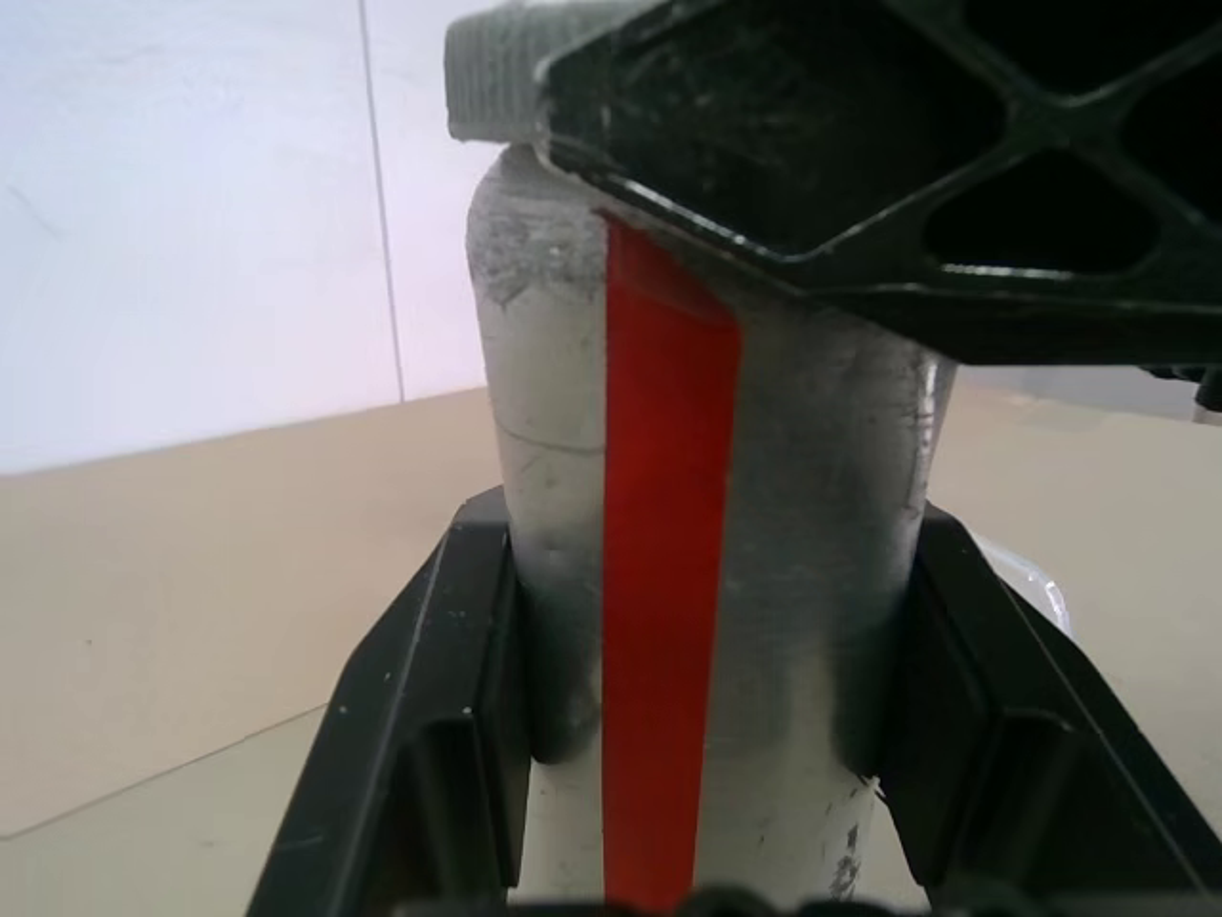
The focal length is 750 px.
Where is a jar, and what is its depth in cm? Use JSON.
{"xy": [707, 572], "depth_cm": 6.3}
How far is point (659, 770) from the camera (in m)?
0.07
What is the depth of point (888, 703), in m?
0.08
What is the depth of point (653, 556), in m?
0.06
